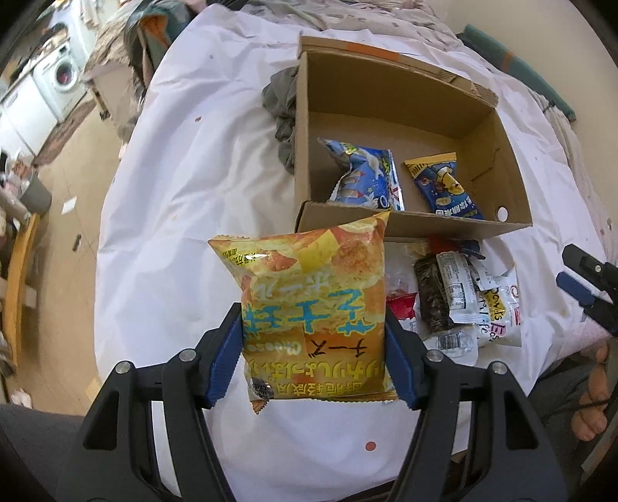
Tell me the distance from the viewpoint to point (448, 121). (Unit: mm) 279
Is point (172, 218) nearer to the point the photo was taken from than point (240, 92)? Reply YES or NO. YES.
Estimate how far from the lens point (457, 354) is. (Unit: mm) 188
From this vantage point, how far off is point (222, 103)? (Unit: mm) 318
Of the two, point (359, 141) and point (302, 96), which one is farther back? point (359, 141)
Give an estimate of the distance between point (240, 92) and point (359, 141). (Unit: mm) 236
